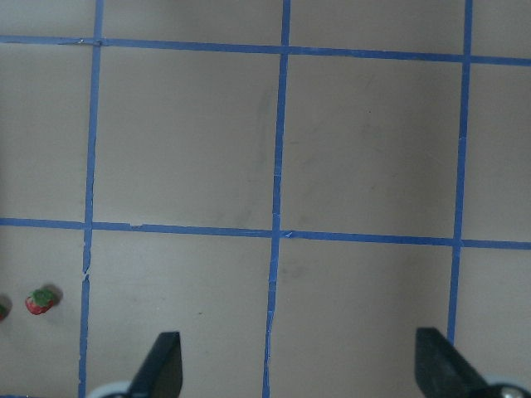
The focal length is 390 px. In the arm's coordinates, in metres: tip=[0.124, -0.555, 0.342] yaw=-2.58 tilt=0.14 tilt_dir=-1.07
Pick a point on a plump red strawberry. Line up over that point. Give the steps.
Plump red strawberry: at (41, 300)
Going straight down, the gripper lands at: (277, 254)
Gap right in the image ≈ -0.296 m
Gap up in the image ≈ -0.049 m
Image right, in the arm's axes = (cos(yaw), sin(yaw)) = (cos(-2.58), sin(-2.58)) = (-0.846, -0.533)
Image up, in the arm's axes = (-sin(yaw), cos(yaw)) = (0.533, -0.846)
Move = gap right * image right + gap up * image up = -0.296 * (-0.846, -0.533) + (-0.049) * (0.533, -0.846) = (0.224, 0.199) m
Goal = tip + move = (0.124, -0.555) + (0.224, 0.199) = (0.348, -0.356) m
Distance to move = sqrt(0.224^2 + 0.199^2) = 0.300 m
Lined up before moving (within 0.02 m)? 0.300 >= 0.02, so no
